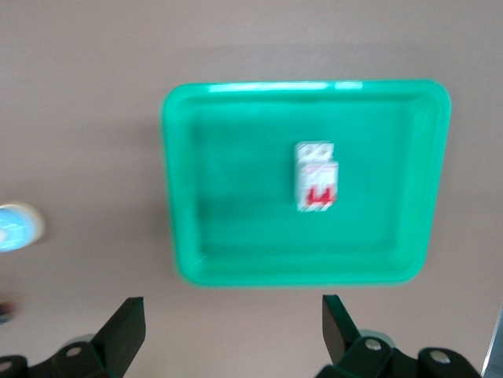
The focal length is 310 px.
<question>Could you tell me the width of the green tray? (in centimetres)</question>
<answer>33.6 centimeters</answer>
